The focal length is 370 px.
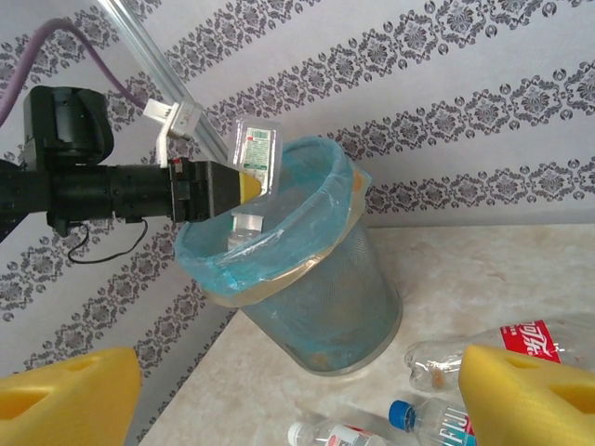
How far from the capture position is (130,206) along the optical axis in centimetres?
36.5

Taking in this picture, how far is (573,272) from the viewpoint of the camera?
1.605 ft

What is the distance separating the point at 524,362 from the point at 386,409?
1.497ft

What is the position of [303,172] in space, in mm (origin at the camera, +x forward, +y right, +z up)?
(602, 10, 90)

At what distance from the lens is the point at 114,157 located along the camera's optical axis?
2.340 ft

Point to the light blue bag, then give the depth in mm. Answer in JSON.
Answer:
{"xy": [321, 200], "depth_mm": 407}

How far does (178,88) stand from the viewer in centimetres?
78.9

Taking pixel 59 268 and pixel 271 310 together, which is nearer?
pixel 271 310

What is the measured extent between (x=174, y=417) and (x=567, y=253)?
0.704 meters

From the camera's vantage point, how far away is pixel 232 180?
0.384 metres

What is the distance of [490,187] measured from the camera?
59.5 cm

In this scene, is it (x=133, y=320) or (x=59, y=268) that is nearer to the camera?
(x=59, y=268)

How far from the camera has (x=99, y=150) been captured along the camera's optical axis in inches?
13.78

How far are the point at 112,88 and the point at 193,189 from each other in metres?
0.488

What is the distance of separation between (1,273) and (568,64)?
0.856 meters

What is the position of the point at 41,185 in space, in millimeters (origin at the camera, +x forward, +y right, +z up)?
(311, -220, 36)

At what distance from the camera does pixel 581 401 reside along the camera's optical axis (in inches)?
2.79

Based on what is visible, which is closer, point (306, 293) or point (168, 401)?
point (306, 293)
